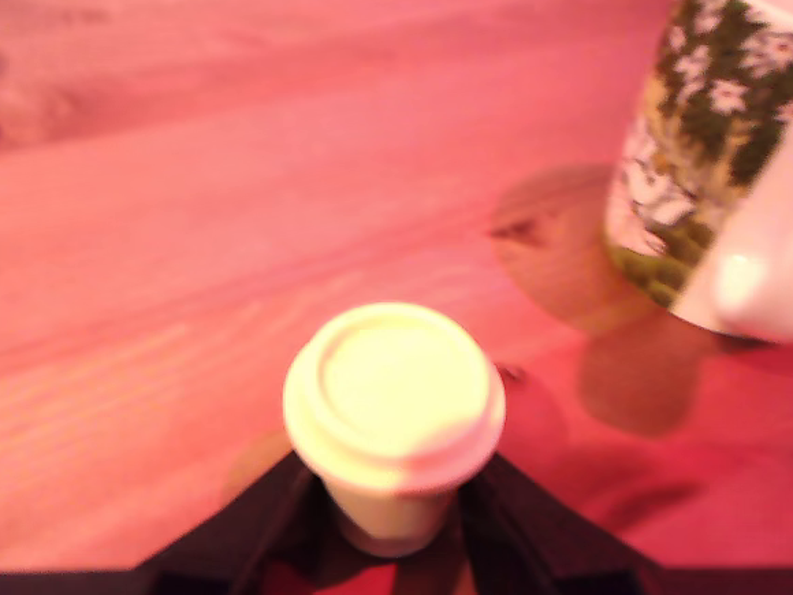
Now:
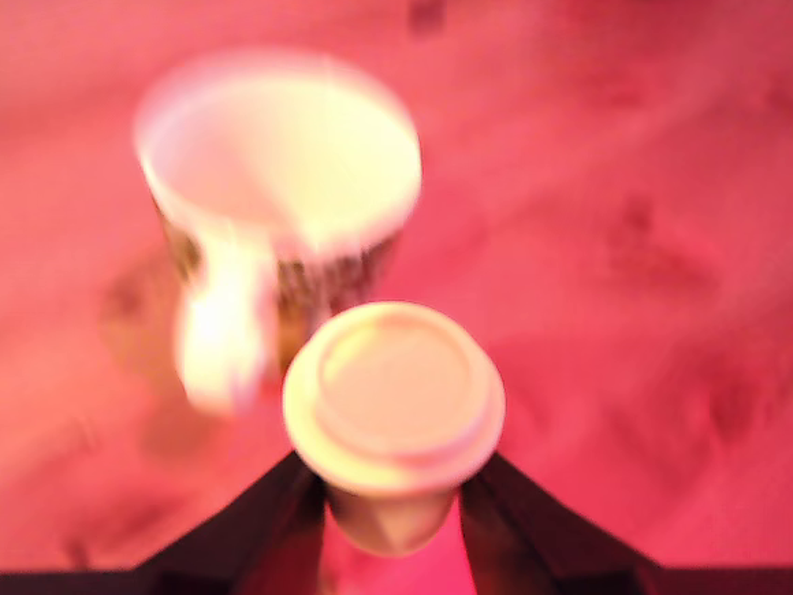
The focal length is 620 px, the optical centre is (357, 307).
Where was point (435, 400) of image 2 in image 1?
moved
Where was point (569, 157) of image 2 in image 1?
out of view
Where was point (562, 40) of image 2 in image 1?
out of view
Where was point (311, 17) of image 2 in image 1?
hidden
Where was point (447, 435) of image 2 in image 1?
moved
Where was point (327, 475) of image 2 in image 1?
moved
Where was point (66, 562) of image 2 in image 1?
hidden
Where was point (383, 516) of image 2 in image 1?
moved
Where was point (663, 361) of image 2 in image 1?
out of view
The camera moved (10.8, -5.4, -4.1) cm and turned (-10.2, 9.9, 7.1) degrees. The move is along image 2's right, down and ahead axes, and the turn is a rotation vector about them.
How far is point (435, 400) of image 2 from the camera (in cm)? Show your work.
Match in image 1: it moved, so can't triangulate
Estimated depth ≈ 9.5 cm
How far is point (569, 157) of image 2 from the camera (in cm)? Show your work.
Match in image 1: out of view, so can't triangulate
Estimated depth ≈ 29.8 cm
